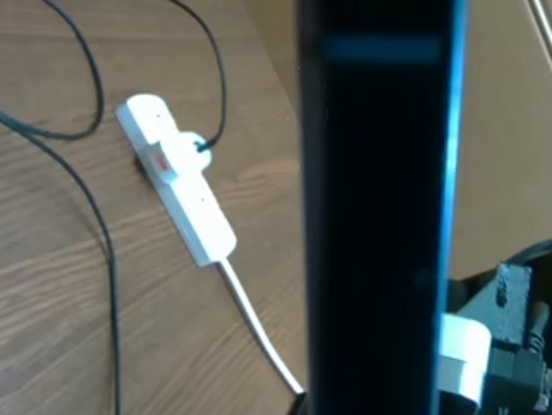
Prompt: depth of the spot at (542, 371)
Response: 14.2 cm.

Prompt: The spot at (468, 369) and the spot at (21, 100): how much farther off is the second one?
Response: 44.0 cm.

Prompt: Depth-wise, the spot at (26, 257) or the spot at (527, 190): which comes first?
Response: The spot at (26, 257).

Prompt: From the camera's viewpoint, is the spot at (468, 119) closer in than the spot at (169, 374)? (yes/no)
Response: No.

